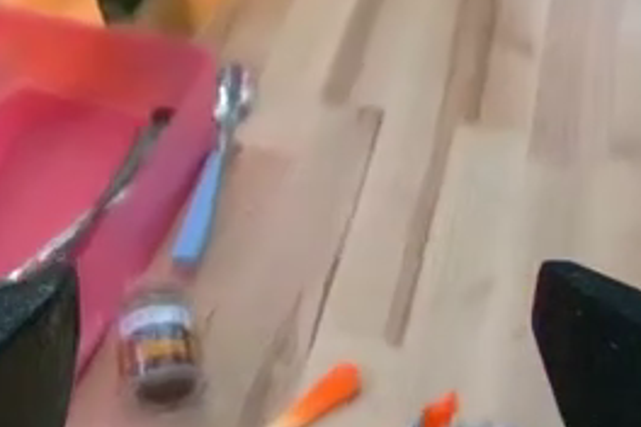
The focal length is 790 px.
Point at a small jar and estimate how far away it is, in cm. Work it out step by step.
Pixel: (159, 340)
Edge pixels: (147, 282), (166, 407)
Apparent size = √((166 − 147)² + (407 − 282)²) = 126 px
Real size ≈ 6.0 cm
Depth = focal length × real size / apparent size = 790 × 6.0 / 126 = 37.6 cm
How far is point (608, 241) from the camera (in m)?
0.411
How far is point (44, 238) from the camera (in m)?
0.468
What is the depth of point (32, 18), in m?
0.506
